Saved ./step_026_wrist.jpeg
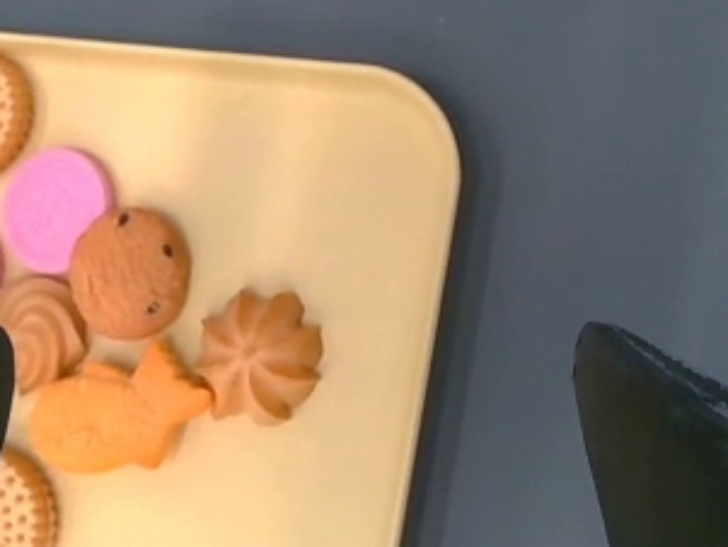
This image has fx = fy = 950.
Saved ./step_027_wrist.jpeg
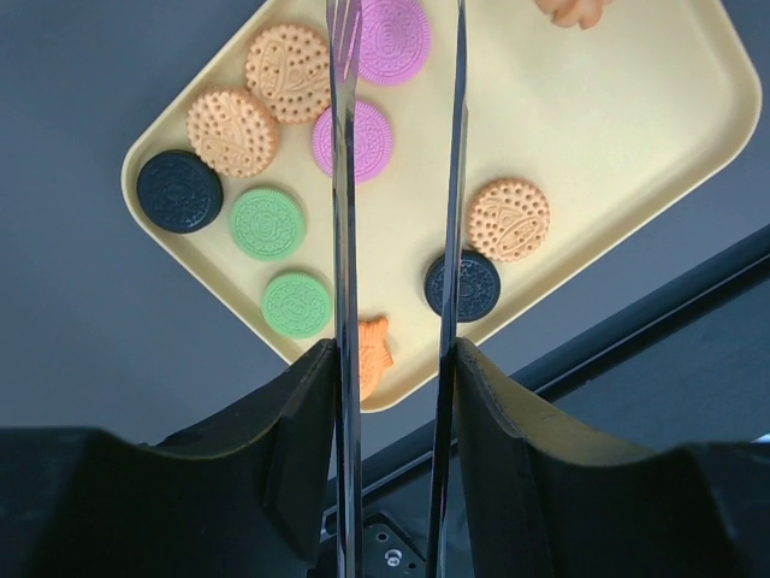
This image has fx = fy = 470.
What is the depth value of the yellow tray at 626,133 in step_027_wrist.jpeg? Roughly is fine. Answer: 26 cm
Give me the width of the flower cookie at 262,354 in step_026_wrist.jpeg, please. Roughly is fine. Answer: 4 cm
